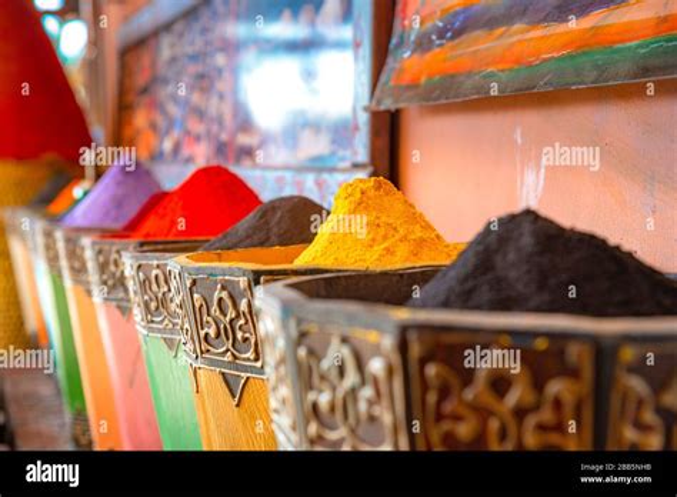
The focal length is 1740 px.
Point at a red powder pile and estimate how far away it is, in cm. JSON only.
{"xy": [199, 207], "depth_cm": 349.5}
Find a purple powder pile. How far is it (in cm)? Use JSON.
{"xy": [113, 199], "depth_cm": 451.7}
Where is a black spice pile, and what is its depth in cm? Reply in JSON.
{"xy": [273, 226], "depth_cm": 307.0}
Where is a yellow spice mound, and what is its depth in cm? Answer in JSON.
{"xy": [376, 232], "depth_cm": 277.4}
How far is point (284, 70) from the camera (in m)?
4.95
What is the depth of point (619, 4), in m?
2.94
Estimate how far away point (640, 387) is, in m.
1.97
